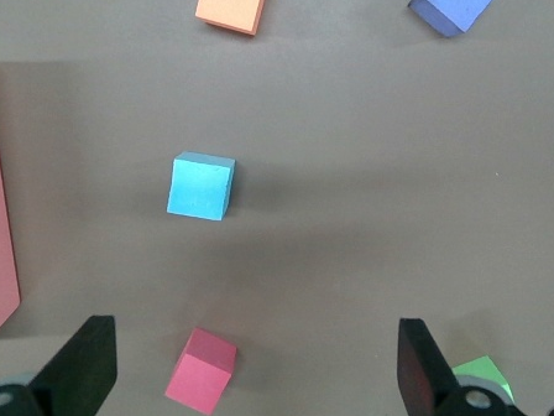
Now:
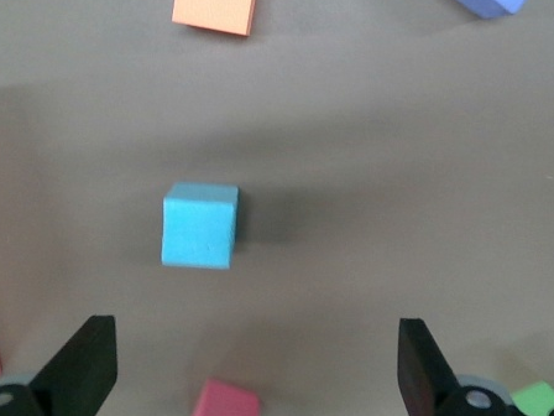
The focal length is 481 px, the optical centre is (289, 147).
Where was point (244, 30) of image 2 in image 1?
[251, 30]
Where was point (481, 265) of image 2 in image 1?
[436, 246]
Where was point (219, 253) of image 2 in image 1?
[215, 207]
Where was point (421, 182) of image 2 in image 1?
[388, 169]
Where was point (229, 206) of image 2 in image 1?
[227, 170]
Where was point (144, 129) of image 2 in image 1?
[162, 105]
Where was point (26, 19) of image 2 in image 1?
[78, 8]
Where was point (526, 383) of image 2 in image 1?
[472, 357]
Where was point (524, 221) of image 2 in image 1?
[475, 210]
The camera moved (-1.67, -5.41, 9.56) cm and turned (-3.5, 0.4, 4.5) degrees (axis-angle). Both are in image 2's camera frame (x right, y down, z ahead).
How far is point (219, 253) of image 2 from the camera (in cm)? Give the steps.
Same point in image 1: (215, 207)
Lens distortion: small
Corrected for the turn = (215, 207) rotated by (3.5, -0.4, -4.5) degrees = (216, 183)
Shift in y = 183 - 253 = -70 px
Pixels from centre = 183 - 147 = 36 px
Depth = (focal length × move down - pixels from centre × move ahead) / shift = (481 × (-5.41) - 36 × 9.56) / (-70) = (-2602.21 - 344.16) / (-70) = -2946.37 / (-70) = 42.1 cm
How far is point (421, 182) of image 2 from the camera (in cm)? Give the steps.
Same point in image 1: (388, 169)
Lens distortion: small
Corrected for the turn = (388, 169) rotated by (3.5, -0.4, -4.5) degrees = (385, 132)
Shift in y = 132 - 182 = -50 px
Pixels from centre = 132 - 147 = -15 px
Depth = (focal length × move down - pixels from centre × move ahead) / shift = (481 × (-5.41) - (-15) × 9.56) / (-50) = (-2602.21 - (-143.4)) / (-50) = -2458.81 / (-50) = 49.2 cm
